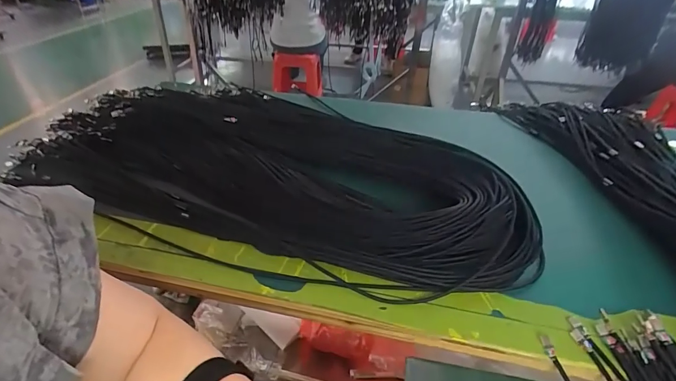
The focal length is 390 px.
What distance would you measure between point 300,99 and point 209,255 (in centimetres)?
52.7

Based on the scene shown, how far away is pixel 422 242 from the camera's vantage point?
1.457ft

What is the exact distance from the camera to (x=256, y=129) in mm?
712

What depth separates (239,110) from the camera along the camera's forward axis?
0.77 m

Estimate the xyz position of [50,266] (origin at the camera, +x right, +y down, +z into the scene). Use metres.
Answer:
(-0.171, 0.045, 0.222)

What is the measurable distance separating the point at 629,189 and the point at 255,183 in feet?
1.75

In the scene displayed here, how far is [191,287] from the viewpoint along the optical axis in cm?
42.3

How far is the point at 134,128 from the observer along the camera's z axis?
0.68 m

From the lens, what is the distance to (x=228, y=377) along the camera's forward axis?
0.30 meters

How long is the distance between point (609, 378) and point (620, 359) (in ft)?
0.08

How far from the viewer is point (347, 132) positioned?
2.294 feet

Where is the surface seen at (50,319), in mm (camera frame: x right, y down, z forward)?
(-169, 75, 218)

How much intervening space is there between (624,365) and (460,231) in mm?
189

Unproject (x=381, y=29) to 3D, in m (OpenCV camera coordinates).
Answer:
(0.217, -0.811, 1.999)

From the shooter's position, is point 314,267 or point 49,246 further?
point 314,267

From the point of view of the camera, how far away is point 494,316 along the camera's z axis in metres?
0.40

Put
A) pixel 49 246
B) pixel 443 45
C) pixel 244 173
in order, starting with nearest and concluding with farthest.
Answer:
1. pixel 49 246
2. pixel 244 173
3. pixel 443 45

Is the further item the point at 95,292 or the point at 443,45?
the point at 443,45

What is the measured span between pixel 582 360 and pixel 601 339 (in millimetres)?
32

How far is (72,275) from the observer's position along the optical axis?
0.23m

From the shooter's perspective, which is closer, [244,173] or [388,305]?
[388,305]

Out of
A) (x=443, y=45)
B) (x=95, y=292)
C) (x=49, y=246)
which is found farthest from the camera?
(x=443, y=45)

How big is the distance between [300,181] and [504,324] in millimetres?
303
